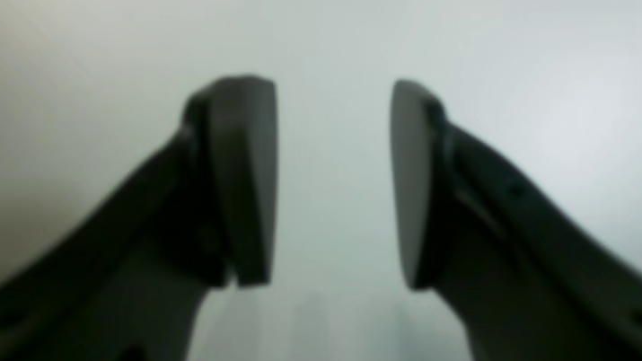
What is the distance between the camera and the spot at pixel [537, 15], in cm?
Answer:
Approximately 20.2 cm.
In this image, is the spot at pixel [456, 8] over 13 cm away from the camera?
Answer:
yes
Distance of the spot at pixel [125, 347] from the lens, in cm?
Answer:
7.2 cm, roughly.
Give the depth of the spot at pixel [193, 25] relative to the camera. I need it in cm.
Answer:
Somewhere near 18.6 cm.
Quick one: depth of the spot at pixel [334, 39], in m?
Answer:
0.192 m.
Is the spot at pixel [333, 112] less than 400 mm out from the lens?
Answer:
yes
